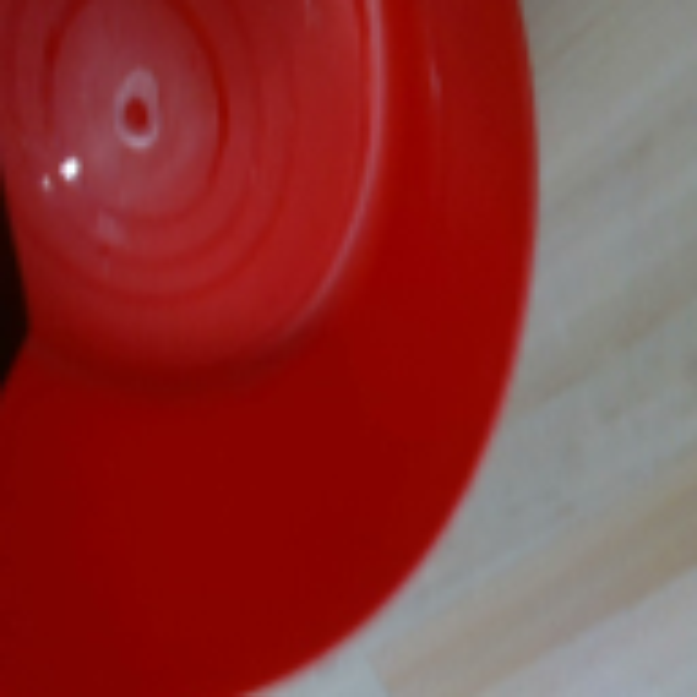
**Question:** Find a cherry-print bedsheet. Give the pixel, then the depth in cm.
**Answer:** no cherry-print bedsheet in view

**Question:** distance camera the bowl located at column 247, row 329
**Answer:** 14.0 cm

